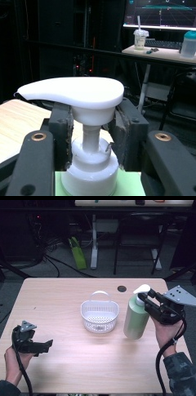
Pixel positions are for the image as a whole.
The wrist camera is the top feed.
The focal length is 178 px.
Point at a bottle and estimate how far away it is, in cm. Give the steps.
Position in the image: (189, 44)
Edges: (188, 57), (193, 31)
Apparent size = √((193 - 188)² + (57 - 31)²) = 26 px
Physical size ≈ 14.5 cm
Depth = focal length × physical size / apparent size = 178 × 14.5 / 26 = 99.3 cm
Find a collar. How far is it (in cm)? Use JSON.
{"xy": [89, 161], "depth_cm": 11.4}
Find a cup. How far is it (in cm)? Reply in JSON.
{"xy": [140, 38], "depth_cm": 122.8}
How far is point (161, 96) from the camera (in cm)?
162.0
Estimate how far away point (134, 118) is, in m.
0.081
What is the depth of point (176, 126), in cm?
168.0
